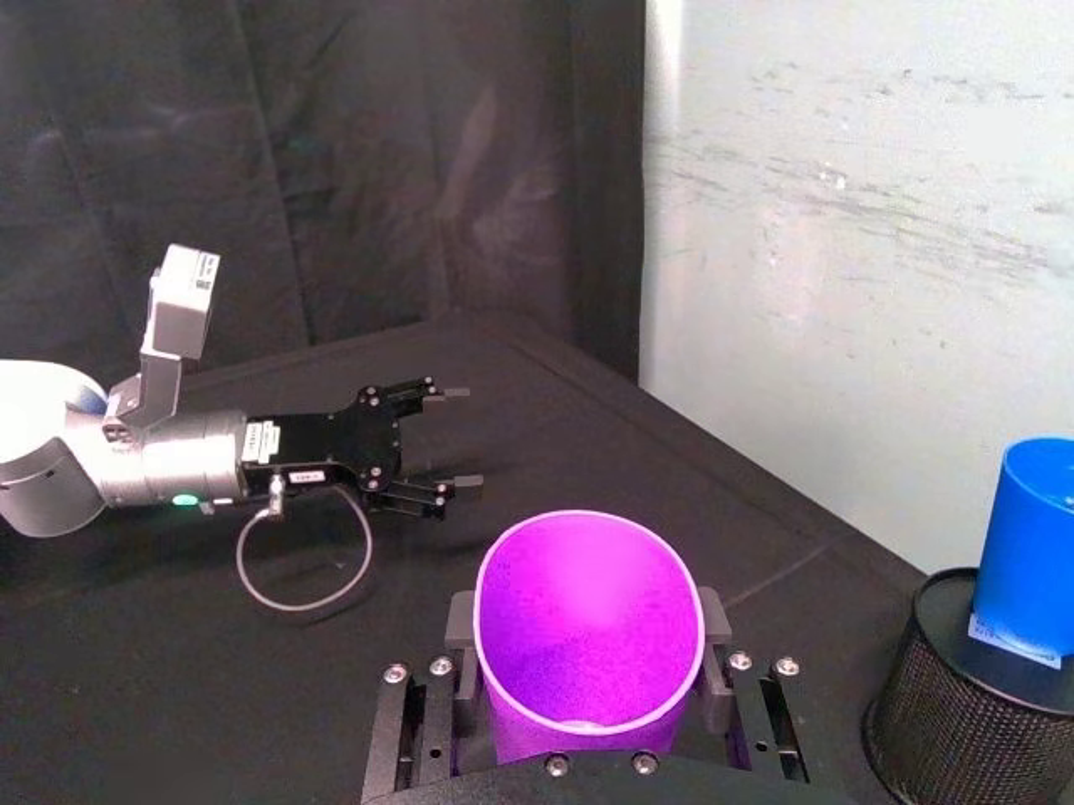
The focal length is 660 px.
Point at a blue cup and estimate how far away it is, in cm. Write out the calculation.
Pixel: (1024, 599)
Endpoints: (1023, 441), (1023, 643)
Size in the image = 643 - 441 = 202 px
True size: about 8.9 cm
Distance = focal length * true size / size in the image = 660 * 8.9 / 202 = 29.1 cm
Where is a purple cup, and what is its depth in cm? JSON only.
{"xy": [588, 604], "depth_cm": 17.0}
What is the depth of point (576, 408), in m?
0.681
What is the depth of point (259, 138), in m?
0.715
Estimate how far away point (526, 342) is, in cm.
82.7
